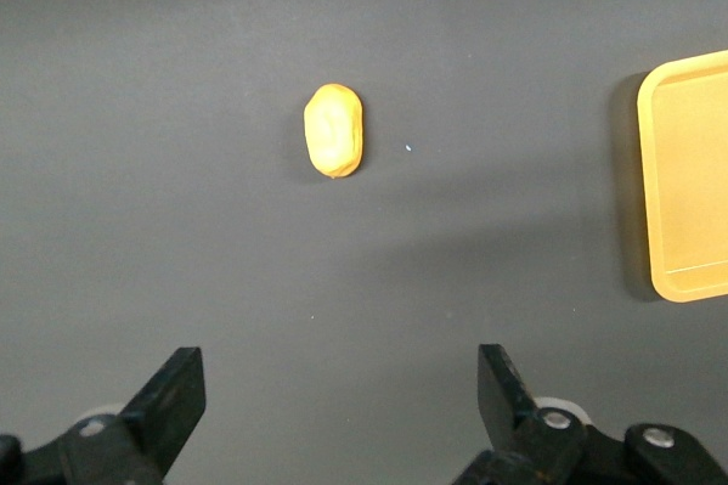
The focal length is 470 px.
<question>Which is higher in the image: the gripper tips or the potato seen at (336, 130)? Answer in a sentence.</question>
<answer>In the image, the potato seen at (336, 130) appears higher than the gripper tips.</answer>
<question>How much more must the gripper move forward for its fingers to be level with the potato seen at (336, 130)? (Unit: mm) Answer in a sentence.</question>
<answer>The forward offset of the potato seen at (336, 130) from the gripper's fingertips along the approach axis is 299 mm.</answer>
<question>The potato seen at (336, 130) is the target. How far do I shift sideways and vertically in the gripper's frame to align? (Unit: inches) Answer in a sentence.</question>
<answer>To line the gripper up with the potato seen at (336, 130) in its own frame, it should move 1.0 in to the left and 4.0 in up.</answer>
